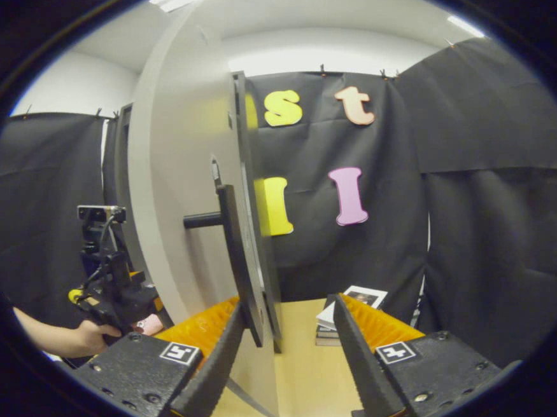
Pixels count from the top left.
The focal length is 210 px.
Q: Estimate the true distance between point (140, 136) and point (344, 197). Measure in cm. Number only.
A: 88.6
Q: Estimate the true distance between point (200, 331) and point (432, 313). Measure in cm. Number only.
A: 120.4
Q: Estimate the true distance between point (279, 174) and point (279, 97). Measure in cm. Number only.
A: 50.3
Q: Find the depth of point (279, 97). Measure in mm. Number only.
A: 945
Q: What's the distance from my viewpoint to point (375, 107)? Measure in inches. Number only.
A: 34.6
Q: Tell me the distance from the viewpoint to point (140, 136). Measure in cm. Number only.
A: 7.7
